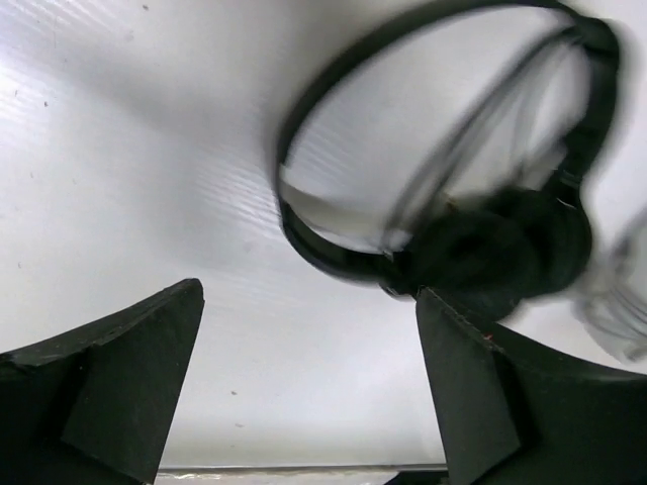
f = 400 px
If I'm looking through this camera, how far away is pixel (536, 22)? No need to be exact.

0.18m

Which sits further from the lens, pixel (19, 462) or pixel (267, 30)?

Pixel (267, 30)

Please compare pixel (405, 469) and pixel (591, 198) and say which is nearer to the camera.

Pixel (591, 198)

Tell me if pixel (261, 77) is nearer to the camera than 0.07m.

No

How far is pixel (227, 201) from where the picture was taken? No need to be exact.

0.20m

